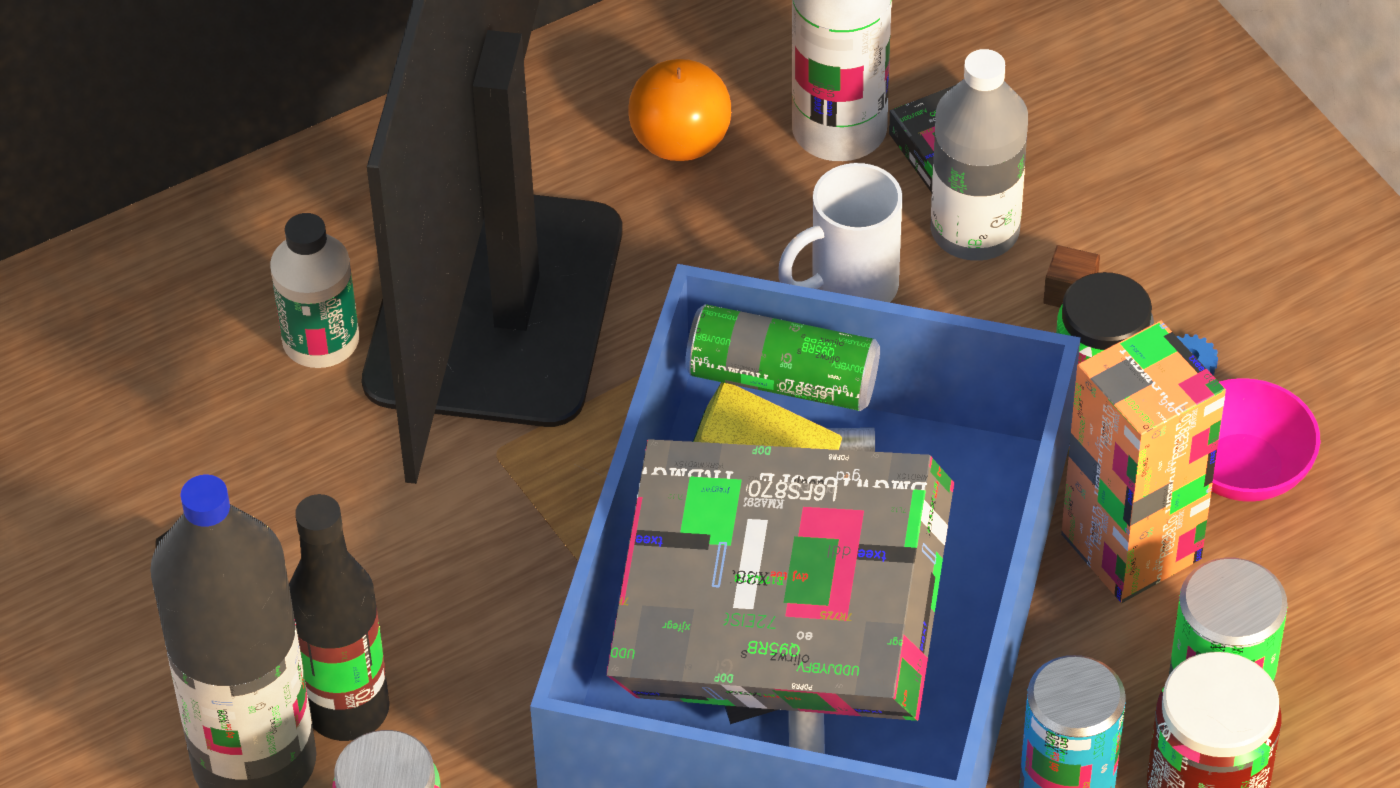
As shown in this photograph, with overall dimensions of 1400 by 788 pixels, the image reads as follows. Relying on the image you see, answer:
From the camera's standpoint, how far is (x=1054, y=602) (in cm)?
287.5

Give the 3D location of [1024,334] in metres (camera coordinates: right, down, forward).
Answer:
(0.234, -0.043, 2.874)

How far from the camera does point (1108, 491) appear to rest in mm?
2805

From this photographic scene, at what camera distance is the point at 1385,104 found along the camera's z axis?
10.069 ft

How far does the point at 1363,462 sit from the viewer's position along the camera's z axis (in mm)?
2949

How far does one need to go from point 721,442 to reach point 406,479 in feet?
0.765

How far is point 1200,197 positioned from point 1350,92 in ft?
0.468

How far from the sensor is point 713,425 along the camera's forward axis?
2.862m

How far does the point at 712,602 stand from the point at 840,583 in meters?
0.092

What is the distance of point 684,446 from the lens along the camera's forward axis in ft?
9.060

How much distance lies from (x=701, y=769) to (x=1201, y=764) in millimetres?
336

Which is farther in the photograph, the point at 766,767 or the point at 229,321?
the point at 229,321

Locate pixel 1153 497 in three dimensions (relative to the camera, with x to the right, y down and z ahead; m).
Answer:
(0.318, 0.072, 2.789)

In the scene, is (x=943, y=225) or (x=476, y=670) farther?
(x=943, y=225)

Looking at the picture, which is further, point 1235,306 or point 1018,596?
point 1235,306

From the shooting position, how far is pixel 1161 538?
2838mm

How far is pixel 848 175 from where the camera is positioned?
3011mm
